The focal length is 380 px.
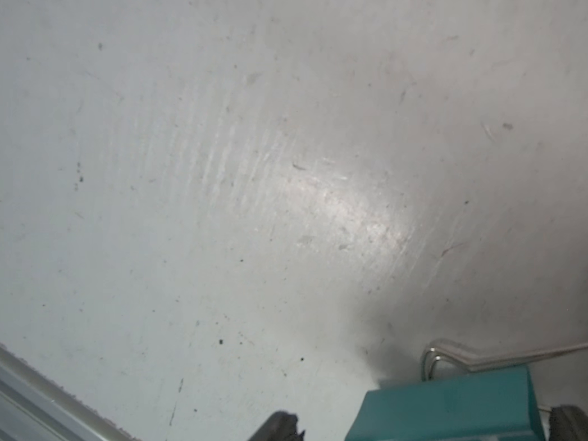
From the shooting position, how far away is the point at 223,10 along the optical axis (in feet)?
0.348

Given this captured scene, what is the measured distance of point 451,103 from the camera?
0.084 meters

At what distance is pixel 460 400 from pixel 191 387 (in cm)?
10.1

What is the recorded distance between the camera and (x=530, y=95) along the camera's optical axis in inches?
2.95

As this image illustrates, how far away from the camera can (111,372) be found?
0.169 metres

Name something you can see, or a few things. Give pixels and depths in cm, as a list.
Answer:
- white table [241, 89]: 11.0 cm
- aluminium rail [8, 381]: 20.1 cm

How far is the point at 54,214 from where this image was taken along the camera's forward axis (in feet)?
0.519

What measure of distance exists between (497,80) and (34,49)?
14.2cm

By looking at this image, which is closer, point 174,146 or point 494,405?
point 494,405

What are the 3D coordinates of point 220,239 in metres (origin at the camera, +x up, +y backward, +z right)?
(-0.005, -0.127, -0.021)

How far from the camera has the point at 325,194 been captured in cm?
10.6

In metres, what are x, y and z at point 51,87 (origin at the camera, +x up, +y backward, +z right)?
(0.040, -0.142, -0.075)

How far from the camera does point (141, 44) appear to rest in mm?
121

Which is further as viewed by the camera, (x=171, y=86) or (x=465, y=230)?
(x=171, y=86)

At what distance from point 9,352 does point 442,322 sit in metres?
0.184

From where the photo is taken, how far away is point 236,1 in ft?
0.340

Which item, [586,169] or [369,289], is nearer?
[586,169]

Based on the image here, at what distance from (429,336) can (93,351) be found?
0.132 metres
